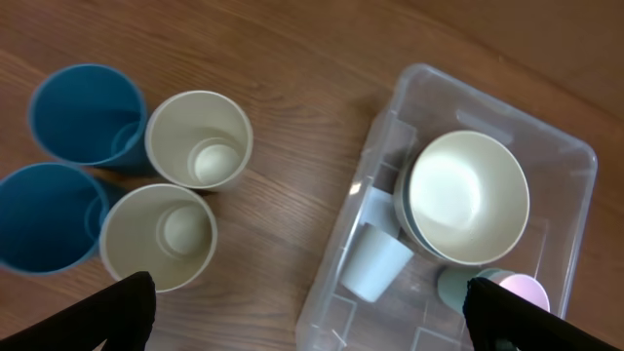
Describe the move, relative to the hand, that would put the fingertips at the container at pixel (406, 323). Measure in centimetres. Round it. right: 14 cm, down: 32 cm, forward: 25 cm
Distance the end effector must still advance to draw even with the dark blue cup at pixel (57, 201) in centimetres? Round it. 21 cm
Is the beige tapered cup at pixel (198, 132) within a radius of 20 cm around the gripper fingertips? no
Please report the left/right offset of the dark blue cup at pixel (57, 201) from the gripper. Measure in centimetres. Round it. left: 26 cm
